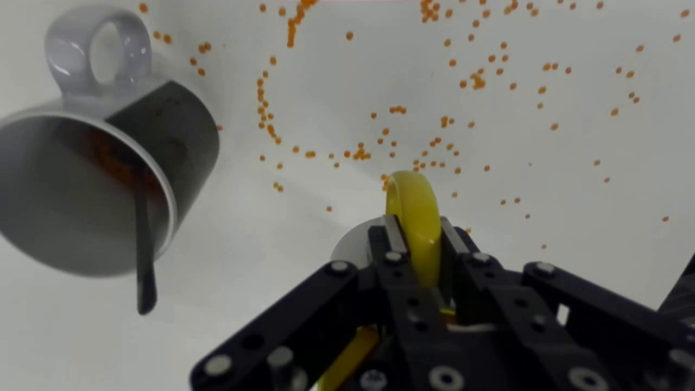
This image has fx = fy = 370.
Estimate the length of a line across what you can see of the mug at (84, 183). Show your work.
Actual size ~ 12.6 cm
Edge pixels: (43, 263), (151, 59)
Apparent size = sqrt((151 - 43)**2 + (263 - 59)**2) = 231 px
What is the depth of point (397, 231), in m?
0.150
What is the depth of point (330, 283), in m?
0.111
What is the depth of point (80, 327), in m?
0.339
